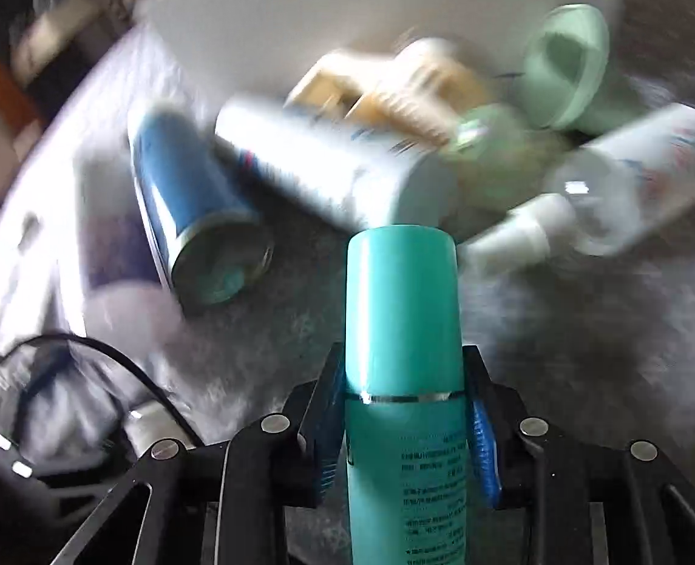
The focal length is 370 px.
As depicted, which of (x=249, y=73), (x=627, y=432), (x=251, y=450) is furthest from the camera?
(x=249, y=73)

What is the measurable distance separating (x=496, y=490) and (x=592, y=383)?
68 mm

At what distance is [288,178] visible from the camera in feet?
0.51

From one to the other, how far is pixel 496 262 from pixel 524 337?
31mm

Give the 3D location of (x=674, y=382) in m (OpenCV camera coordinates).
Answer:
(0.113, 0.039, 0.092)

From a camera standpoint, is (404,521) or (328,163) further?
(328,163)

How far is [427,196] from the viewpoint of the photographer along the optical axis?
130 mm

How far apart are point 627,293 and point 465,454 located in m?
0.09

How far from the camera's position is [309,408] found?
8.7cm

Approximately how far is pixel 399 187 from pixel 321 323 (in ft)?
0.21

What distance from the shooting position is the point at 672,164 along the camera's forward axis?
9.7 cm

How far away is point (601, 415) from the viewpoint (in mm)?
100

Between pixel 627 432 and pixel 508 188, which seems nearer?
pixel 627 432

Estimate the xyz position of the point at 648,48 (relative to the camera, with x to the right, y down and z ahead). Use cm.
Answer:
(18.8, -15.0, 14.5)

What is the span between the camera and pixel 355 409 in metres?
0.10

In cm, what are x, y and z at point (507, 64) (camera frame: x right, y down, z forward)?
(7.8, -11.1, 15.5)

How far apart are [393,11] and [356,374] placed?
15.9cm

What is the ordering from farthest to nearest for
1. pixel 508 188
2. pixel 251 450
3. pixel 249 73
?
pixel 249 73, pixel 508 188, pixel 251 450

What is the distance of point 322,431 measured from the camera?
0.08 metres

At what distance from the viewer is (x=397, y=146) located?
5.16 inches

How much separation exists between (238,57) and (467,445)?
0.22m

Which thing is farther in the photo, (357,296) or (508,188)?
(508,188)

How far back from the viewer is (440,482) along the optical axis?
0.280 feet
